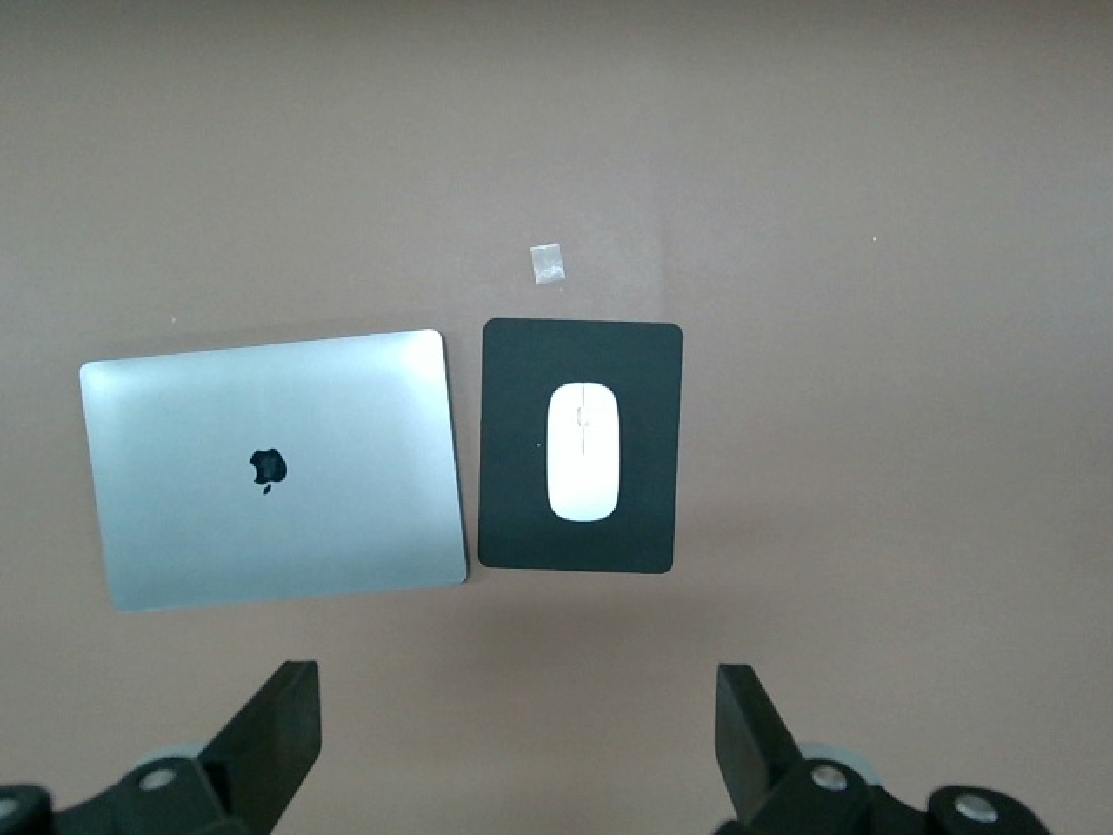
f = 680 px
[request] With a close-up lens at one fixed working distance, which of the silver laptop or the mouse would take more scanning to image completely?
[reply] The silver laptop.
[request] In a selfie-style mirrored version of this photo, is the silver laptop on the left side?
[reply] No.
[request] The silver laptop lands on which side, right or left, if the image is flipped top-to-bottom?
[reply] Left.
